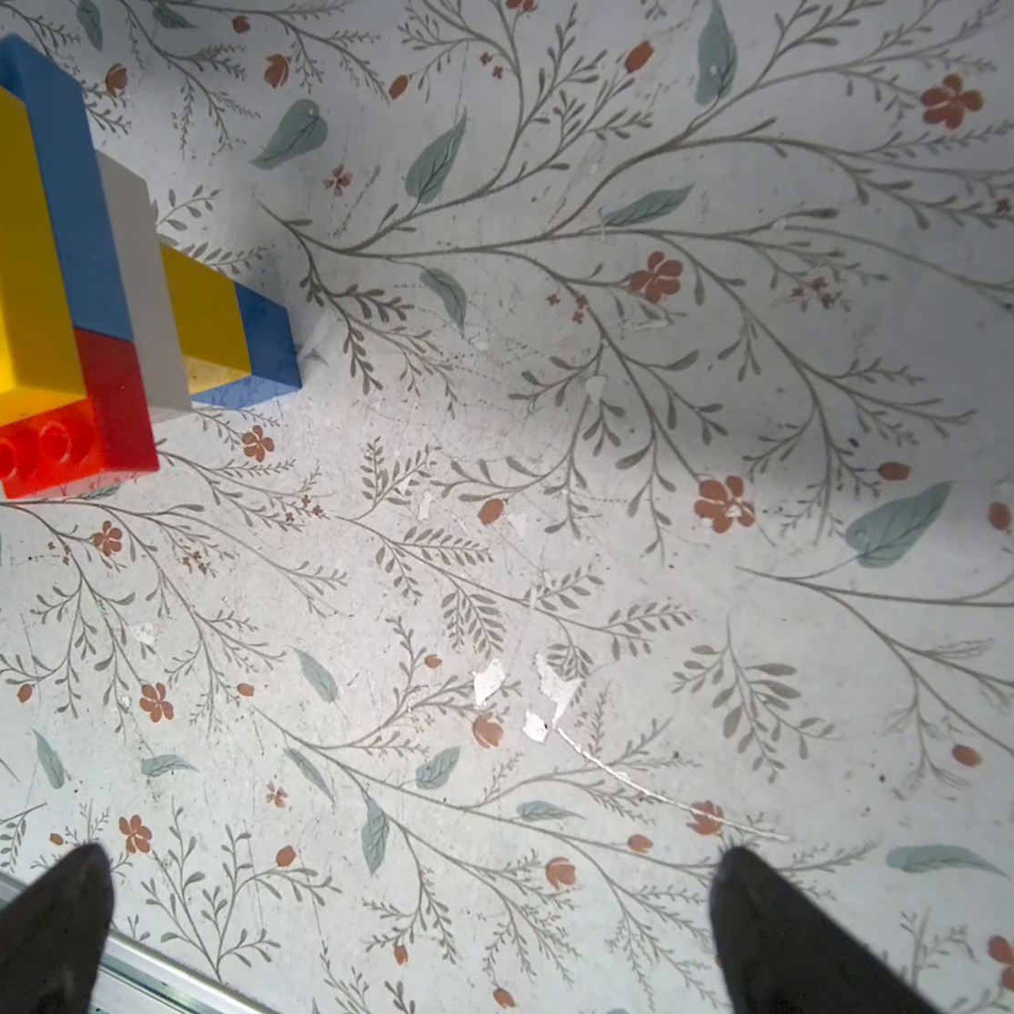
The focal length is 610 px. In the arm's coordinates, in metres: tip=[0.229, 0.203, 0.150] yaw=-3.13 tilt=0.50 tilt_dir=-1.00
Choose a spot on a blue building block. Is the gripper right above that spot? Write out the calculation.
Blue building block: pixel (62, 252)
Going straight down, the gripper lands at: (527, 657)
Gap right in the image ≈ -0.093 m
Gap up in the image ≈ 0.107 m
Image right, in the arm's axes = (cos(yaw), sin(yaw)) = (cos(-3.13), sin(-3.13)) = (-1.000, -0.012)
Image up, in the arm's axes = (-sin(yaw), cos(yaw)) = (0.012, -1.000)
Move = gap right × image right + gap up × image up = -0.093 × (-1.000, -0.012) + 0.107 × (0.012, -1.000) = (0.094, -0.106) m
New position = tip + move = (0.229, 0.203) + (0.094, -0.106) = (0.323, 0.097) m
Distance to move = √(0.094² + (-0.106)²) = 0.142 m
Lined up (within 0.02 m)? 0.142 ≥ 0.02, so no
